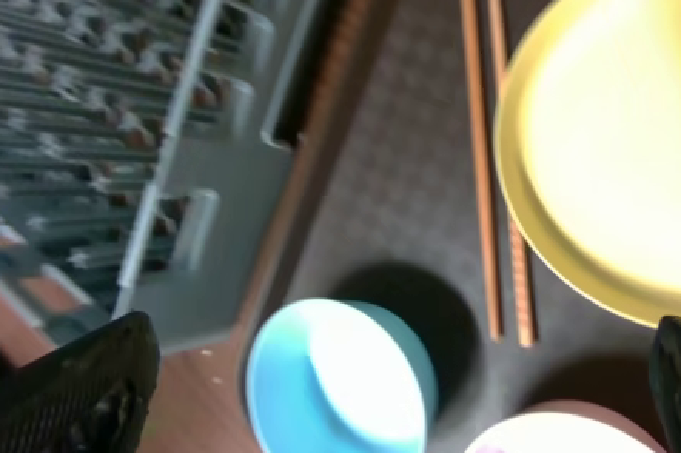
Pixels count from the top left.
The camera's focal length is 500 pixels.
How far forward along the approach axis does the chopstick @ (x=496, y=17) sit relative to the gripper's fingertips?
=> About 227 millimeters along the axis.
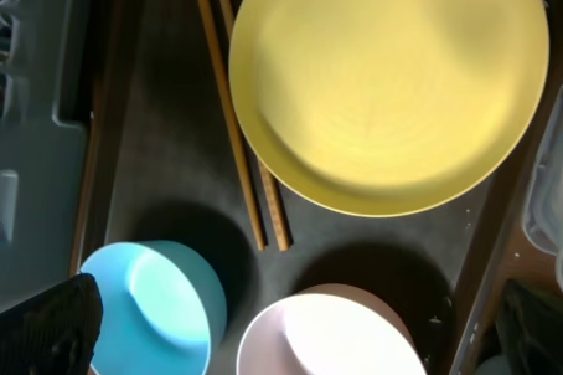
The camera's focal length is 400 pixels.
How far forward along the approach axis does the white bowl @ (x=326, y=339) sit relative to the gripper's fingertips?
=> About 129 millimeters along the axis.
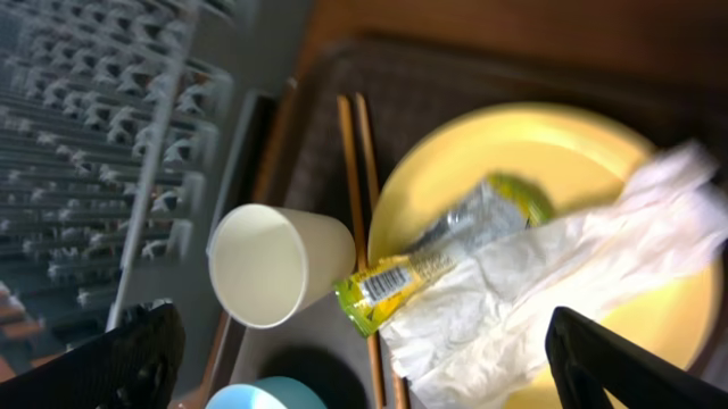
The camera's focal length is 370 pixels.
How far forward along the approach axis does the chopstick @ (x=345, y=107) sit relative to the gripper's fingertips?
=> About 222 millimeters along the axis.
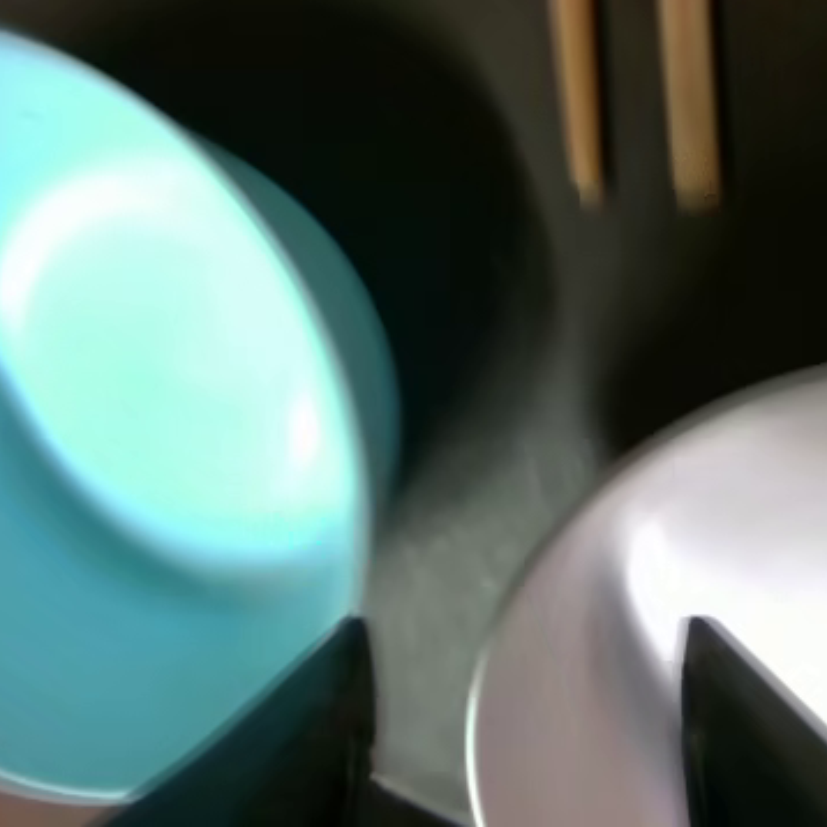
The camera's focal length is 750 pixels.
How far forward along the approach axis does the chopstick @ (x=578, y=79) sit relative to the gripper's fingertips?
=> About 56 millimeters along the axis.
